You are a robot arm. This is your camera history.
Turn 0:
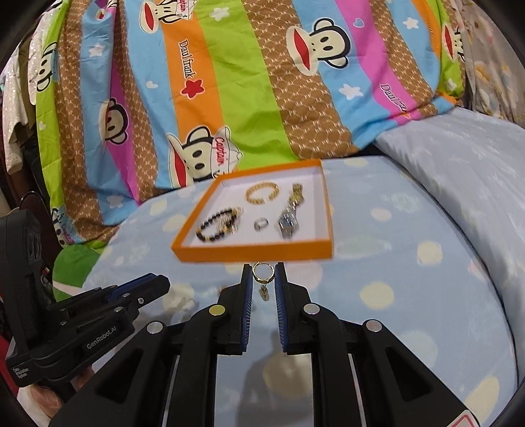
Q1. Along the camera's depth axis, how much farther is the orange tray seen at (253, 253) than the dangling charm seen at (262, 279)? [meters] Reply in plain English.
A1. Behind the dangling charm seen at (262, 279), at a greater camera distance, sits the orange tray seen at (253, 253), by 0.105 meters.

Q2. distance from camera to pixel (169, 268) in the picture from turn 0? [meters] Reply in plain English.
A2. The camera sees pixel (169, 268) in the picture from turn 0 at a depth of 0.271 meters.

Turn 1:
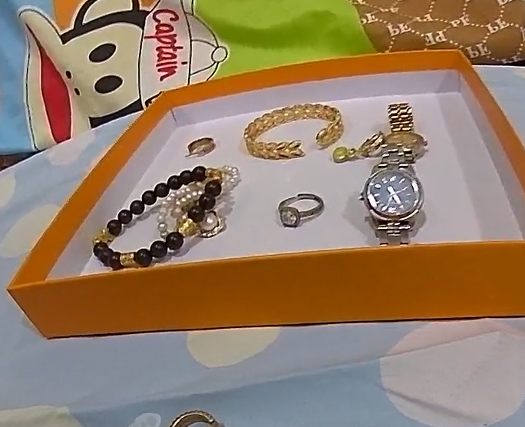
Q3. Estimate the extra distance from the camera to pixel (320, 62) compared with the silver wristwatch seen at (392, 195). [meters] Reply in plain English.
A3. Pixel (320, 62) is more remote from the camera than the silver wristwatch seen at (392, 195) by 0.123 meters.

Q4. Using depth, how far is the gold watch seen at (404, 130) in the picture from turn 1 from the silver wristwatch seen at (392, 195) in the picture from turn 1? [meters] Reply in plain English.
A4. A straight line from the gold watch seen at (404, 130) in the picture from turn 1 to the silver wristwatch seen at (392, 195) in the picture from turn 1 would be 0.079 meters long.

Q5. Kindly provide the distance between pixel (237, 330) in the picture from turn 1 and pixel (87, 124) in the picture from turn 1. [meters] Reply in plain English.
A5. The actual distance between pixel (237, 330) in the picture from turn 1 and pixel (87, 124) in the picture from turn 1 is close to 0.359 meters.

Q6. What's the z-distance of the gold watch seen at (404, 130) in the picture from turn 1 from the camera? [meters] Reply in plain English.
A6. Measured from the camera, the gold watch seen at (404, 130) in the picture from turn 1 is 0.251 meters away.

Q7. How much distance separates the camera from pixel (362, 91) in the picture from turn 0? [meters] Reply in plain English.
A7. The camera is separated from pixel (362, 91) in the picture from turn 0 by 0.416 meters.

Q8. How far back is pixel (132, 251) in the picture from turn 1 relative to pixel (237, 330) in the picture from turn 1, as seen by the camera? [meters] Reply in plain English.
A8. How much farther pixel (132, 251) in the picture from turn 1 is than pixel (237, 330) in the picture from turn 1 from the camera: 0.063 meters.

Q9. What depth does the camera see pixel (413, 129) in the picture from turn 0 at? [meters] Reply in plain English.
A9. From where the picture was taken, pixel (413, 129) in the picture from turn 0 is about 0.340 meters away.

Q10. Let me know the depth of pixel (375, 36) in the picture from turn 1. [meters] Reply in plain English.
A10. From where the picture was taken, pixel (375, 36) in the picture from turn 1 is about 0.382 meters away.

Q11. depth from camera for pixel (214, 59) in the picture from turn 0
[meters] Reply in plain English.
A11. Pixel (214, 59) in the picture from turn 0 has a depth from the camera of 0.442 meters.

